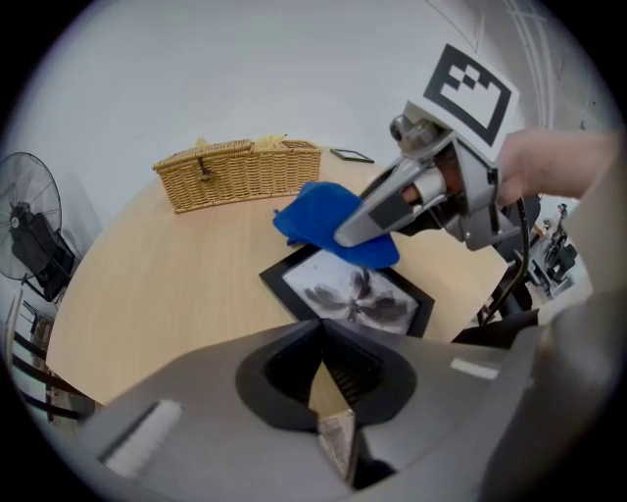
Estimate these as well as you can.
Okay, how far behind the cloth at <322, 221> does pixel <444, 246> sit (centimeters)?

8.2 centimetres.

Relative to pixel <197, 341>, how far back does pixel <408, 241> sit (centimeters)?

12.3 centimetres.

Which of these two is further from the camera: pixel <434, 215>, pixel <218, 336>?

Pixel <434, 215>.

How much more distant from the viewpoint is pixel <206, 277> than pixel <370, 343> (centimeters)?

7.3 centimetres.

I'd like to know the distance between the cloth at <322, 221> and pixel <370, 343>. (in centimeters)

11.2 centimetres.

